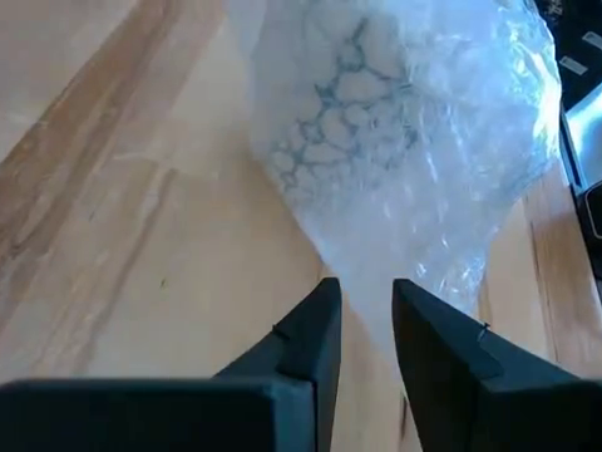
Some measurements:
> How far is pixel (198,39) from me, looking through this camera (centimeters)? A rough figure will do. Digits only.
24
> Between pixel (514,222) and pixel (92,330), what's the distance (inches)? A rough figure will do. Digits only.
9
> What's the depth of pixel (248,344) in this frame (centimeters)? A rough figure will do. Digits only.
16
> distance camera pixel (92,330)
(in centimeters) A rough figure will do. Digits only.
14
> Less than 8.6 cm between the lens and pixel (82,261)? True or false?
false
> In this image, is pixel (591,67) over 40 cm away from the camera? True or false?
true
